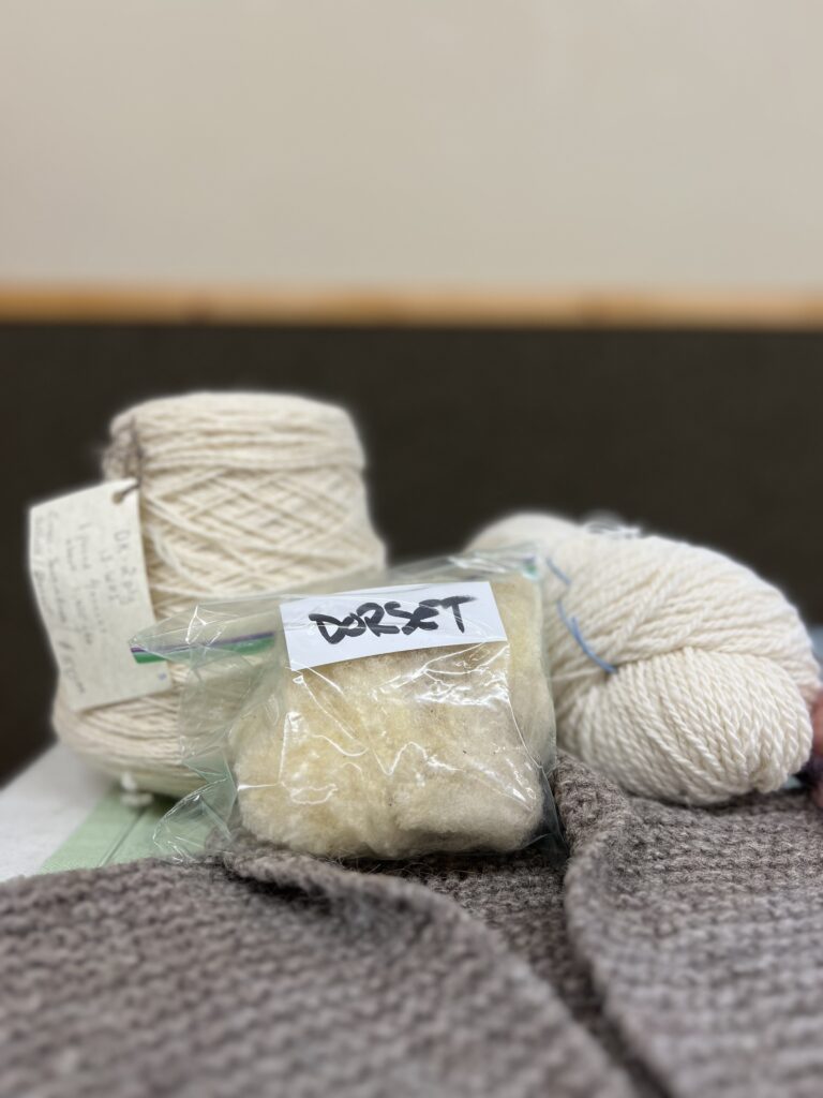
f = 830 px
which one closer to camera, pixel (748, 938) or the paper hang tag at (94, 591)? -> I'd say pixel (748, 938).
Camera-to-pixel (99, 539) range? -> The camera is 38 centimetres from pixel (99, 539).
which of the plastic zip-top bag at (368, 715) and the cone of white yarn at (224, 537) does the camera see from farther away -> My answer is the cone of white yarn.
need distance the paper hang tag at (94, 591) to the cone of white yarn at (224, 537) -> Around 6 centimetres, point to point.
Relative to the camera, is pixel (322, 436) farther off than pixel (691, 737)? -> Yep
